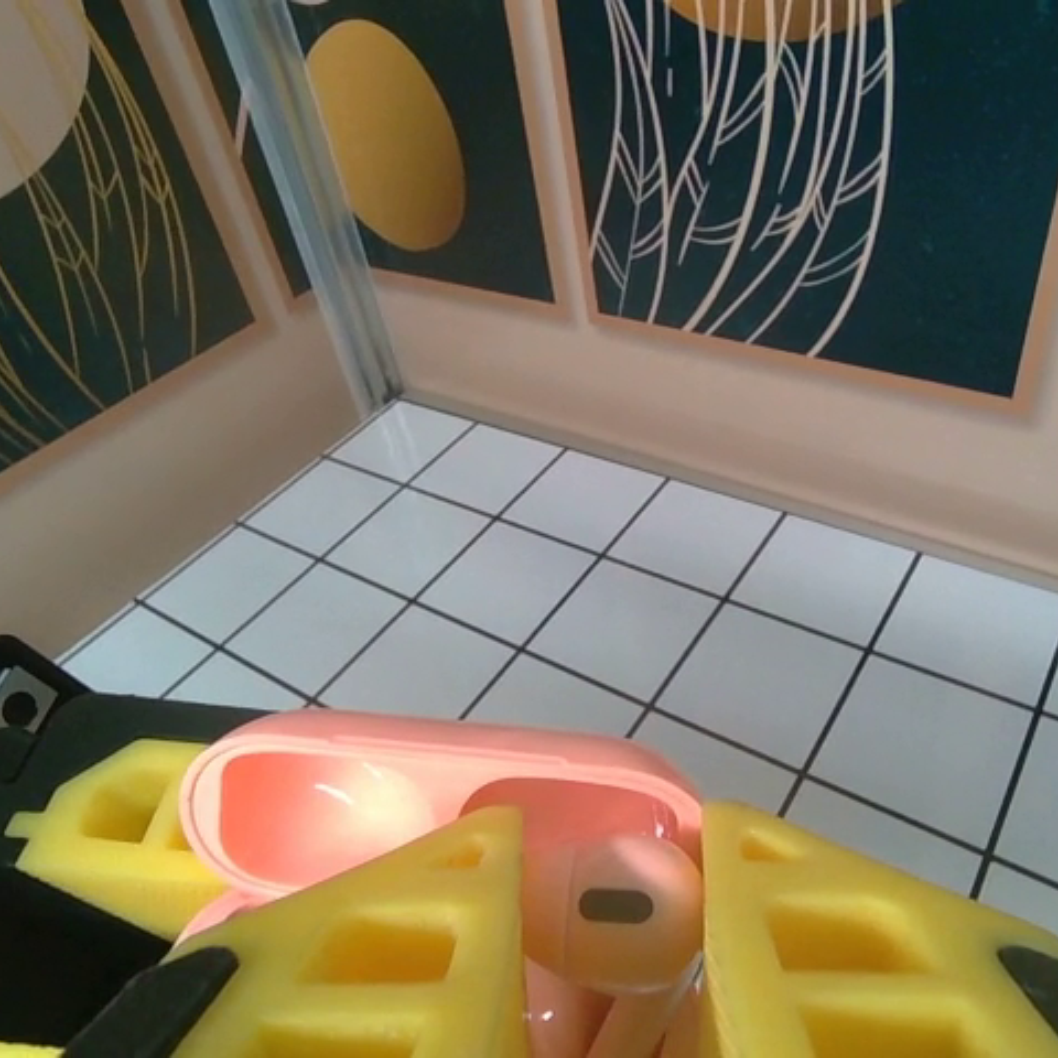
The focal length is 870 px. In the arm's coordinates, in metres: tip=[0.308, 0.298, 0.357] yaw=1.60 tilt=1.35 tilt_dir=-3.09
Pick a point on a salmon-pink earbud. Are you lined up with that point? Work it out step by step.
Salmon-pink earbud: pixel (627, 900)
Going straight down, the gripper lands at: (611, 859)
Gap right in the image ≈ 0.002 m
Gap up in the image ≈ -0.007 m
Image right, in the arm's axes = (cos(yaw), sin(yaw)) = (cos(1.60), sin(1.60)) = (-0.029, 1.000)
Image up, in the arm's axes = (-sin(yaw), cos(yaw)) = (-1.000, -0.029)
Move = gap right × image right + gap up × image up = 0.002 × (-0.029, 1.000) + (-0.007) × (-1.000, -0.029) = (0.007, 0.002) m
Goal = tip + move = (0.308, 0.298) + (0.007, 0.002) = (0.315, 0.300) m
Distance to move = √(0.007² + 0.002²) = 0.007 m
Lined up (within 0.02 m)? 0.007 < 0.02, so yes
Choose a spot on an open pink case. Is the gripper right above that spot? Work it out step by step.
Open pink case: pixel (331, 805)
Going straight down, the gripper lands at: (611, 859)
Gap right in the image ≈ -0.033 m
Gap up in the image ≈ 0.009 m
Image right, in the arm's axes = (cos(yaw), sin(yaw)) = (cos(1.60), sin(1.60)) = (-0.029, 1.000)
Image up, in the arm's axes = (-sin(yaw), cos(yaw)) = (-1.000, -0.029)
Move = gap right × image right + gap up × image up = -0.033 × (-0.029, 1.000) + 0.009 × (-1.000, -0.029) = (-0.008, -0.033) m
Goal = tip + move = (0.308, 0.298) + (-0.008, -0.033) = (0.300, 0.265) m
Distance to move = √((-0.008)² + (-0.033)²) = 0.034 m
Lined up (within 0.02 m)? 0.034 ≥ 0.02, so no
